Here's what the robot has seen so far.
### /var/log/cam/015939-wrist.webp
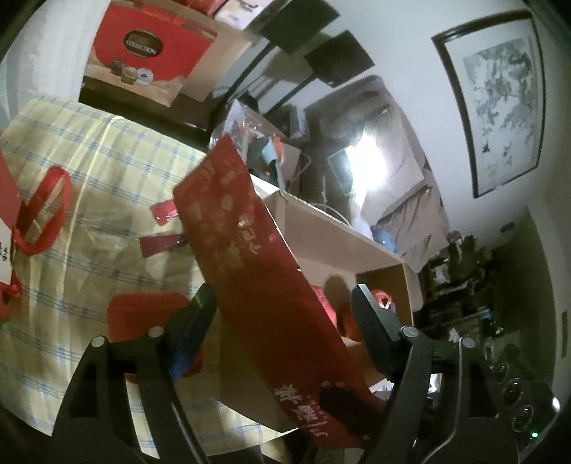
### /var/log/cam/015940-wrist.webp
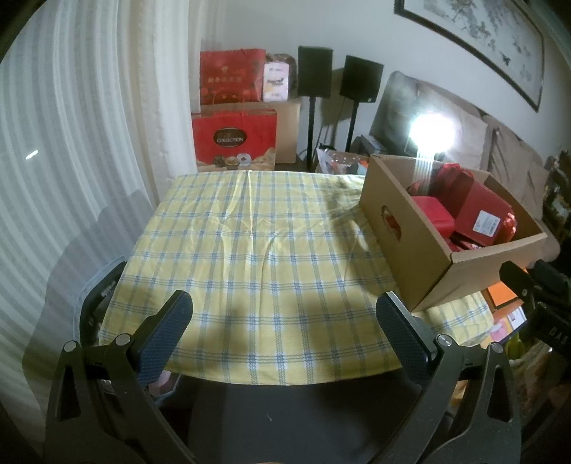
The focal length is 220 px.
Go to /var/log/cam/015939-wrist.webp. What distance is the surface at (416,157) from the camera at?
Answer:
0.979 metres
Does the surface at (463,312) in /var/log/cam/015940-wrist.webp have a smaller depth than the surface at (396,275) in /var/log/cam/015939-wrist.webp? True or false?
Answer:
true
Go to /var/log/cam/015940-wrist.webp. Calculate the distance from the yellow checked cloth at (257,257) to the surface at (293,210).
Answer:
0.118 metres
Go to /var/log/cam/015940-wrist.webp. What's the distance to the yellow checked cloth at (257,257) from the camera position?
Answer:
0.301 metres
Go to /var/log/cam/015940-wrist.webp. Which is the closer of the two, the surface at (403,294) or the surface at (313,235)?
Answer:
the surface at (403,294)
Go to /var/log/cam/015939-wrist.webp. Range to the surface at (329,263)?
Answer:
0.407 metres
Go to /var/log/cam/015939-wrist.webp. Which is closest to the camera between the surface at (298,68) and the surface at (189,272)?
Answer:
the surface at (189,272)
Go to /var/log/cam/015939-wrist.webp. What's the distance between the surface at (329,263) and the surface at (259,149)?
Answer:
0.423 metres
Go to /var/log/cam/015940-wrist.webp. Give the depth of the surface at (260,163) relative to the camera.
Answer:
0.772 metres
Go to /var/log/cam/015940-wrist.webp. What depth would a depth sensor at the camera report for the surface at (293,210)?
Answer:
0.379 metres
